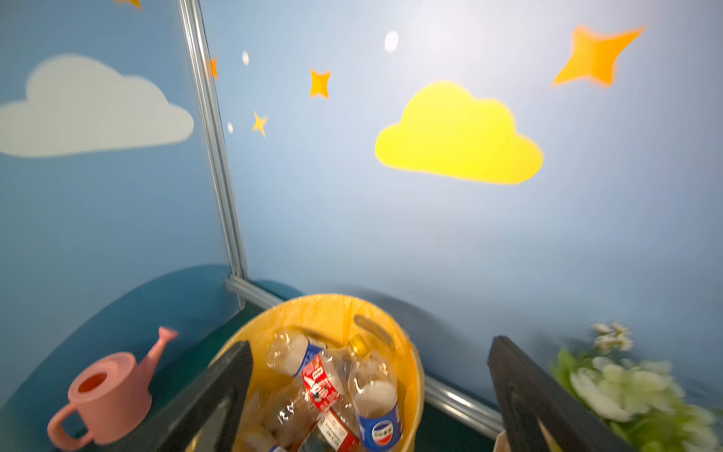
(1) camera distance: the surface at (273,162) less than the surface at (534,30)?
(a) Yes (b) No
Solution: b
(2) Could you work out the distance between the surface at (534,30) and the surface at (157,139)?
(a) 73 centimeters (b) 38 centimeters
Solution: a
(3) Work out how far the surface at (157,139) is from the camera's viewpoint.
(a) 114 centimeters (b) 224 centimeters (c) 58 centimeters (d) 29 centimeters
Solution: c
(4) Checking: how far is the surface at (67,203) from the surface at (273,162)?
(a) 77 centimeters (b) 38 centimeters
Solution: b
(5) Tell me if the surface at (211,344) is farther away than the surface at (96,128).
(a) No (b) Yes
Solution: b
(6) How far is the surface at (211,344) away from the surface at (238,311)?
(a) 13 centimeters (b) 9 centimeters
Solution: a
